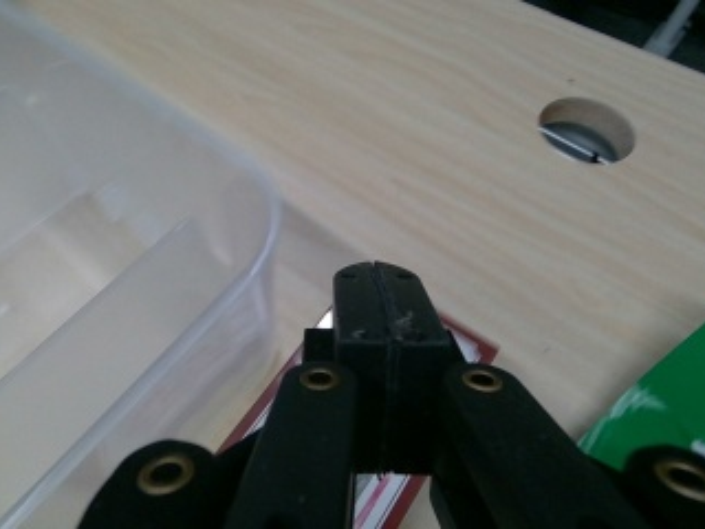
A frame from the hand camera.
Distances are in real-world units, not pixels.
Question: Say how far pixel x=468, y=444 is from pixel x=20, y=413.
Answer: 7.3 in.

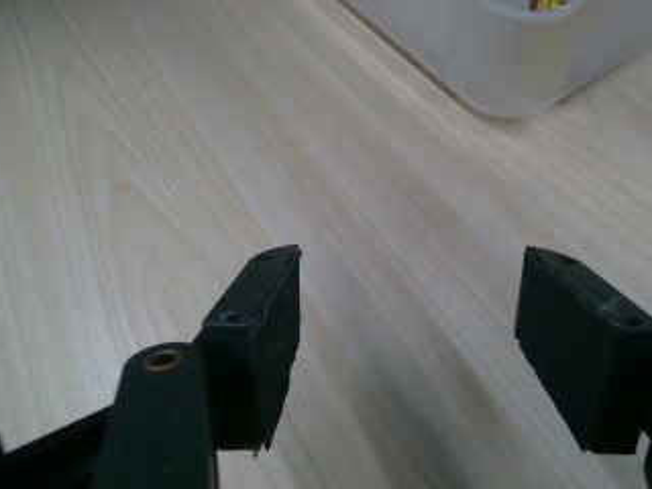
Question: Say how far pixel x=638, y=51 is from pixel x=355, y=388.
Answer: 7.2 in.

